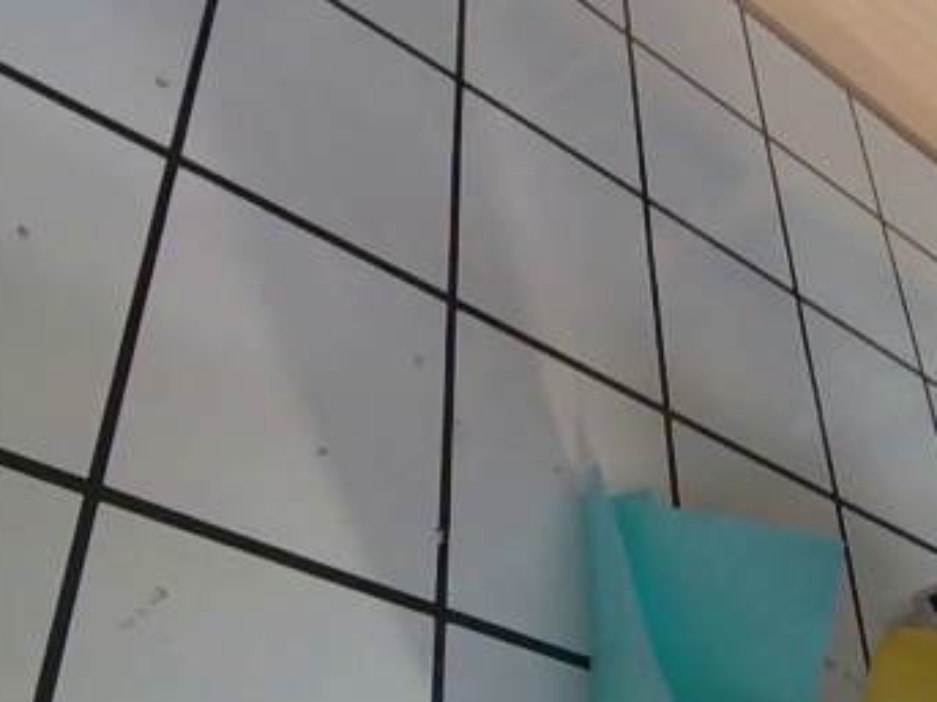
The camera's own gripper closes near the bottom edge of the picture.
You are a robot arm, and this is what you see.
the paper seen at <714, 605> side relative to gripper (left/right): Right
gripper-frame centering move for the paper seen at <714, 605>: Right: 10.4 centimeters and down: 14.9 centimeters
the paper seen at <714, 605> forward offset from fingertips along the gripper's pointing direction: 17.2 centimeters
